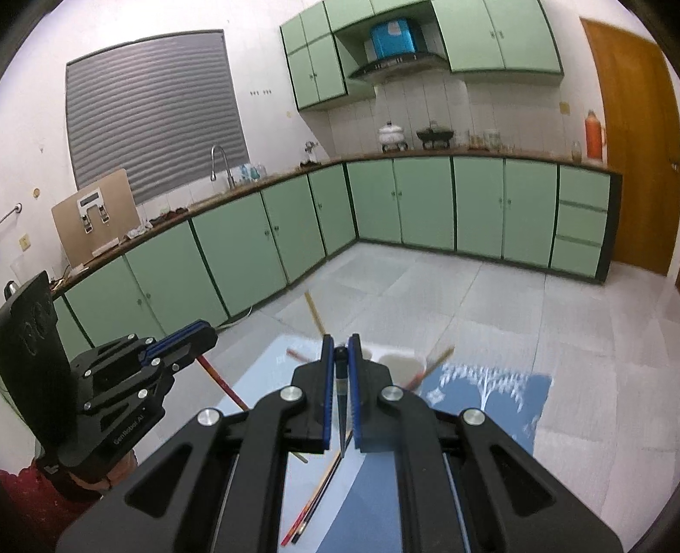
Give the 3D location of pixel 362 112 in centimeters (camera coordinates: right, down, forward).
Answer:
(22.0, -163.3, 227.8)

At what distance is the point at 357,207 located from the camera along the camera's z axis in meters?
2.266

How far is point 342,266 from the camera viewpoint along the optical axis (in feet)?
6.846

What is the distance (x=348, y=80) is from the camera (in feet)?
5.878

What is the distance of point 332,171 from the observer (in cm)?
204.4

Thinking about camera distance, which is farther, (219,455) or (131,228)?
(131,228)

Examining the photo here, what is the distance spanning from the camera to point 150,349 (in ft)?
0.508

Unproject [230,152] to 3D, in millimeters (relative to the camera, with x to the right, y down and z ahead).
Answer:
(-901, -1020, 1869)

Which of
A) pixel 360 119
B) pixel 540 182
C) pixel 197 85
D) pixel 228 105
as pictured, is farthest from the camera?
pixel 360 119

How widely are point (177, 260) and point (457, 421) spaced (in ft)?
5.068

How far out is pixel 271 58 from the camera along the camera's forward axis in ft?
6.041

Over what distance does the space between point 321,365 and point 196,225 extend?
1500 millimetres

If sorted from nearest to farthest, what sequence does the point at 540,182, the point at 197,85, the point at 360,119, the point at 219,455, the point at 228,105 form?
the point at 219,455, the point at 540,182, the point at 197,85, the point at 228,105, the point at 360,119

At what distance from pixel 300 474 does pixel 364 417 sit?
37.5 cm

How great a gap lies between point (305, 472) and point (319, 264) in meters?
1.896

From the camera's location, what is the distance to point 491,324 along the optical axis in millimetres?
1189

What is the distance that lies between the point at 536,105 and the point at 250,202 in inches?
86.91

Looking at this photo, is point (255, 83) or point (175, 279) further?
point (255, 83)

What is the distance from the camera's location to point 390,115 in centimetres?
211.5

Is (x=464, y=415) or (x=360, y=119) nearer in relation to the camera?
(x=464, y=415)

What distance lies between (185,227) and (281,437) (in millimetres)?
1513

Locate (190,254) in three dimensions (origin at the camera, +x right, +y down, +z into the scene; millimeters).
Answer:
(-852, -124, 1331)

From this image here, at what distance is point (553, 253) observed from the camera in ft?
4.297
